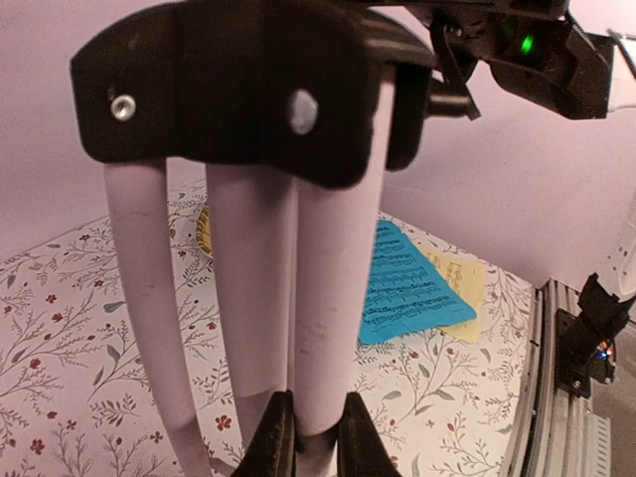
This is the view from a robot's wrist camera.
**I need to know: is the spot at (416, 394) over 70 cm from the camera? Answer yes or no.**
No.

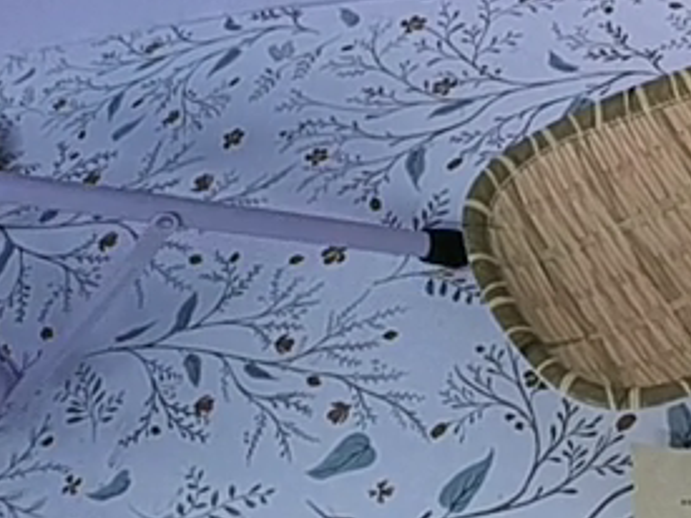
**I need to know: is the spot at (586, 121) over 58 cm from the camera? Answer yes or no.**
No.

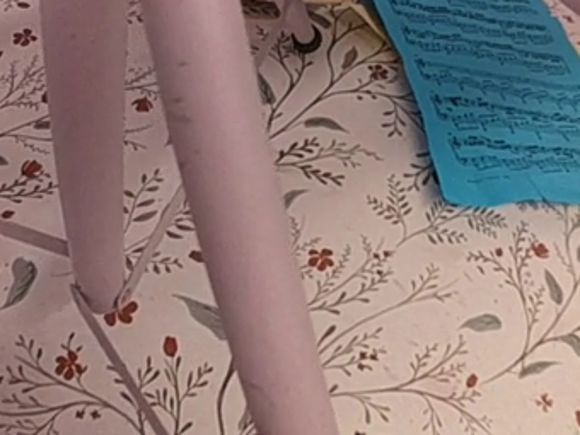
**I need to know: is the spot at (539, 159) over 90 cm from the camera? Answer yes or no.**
No.

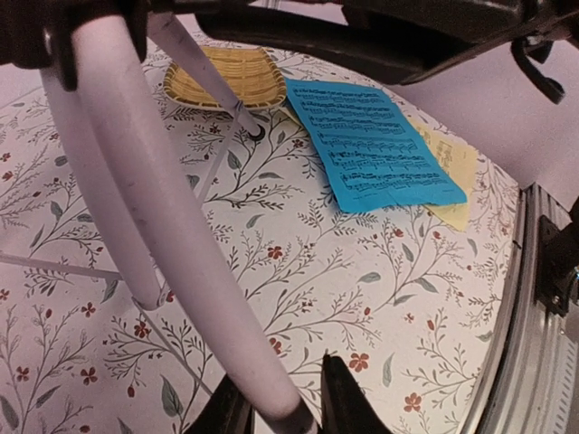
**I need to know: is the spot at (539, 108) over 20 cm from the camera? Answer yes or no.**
Yes.

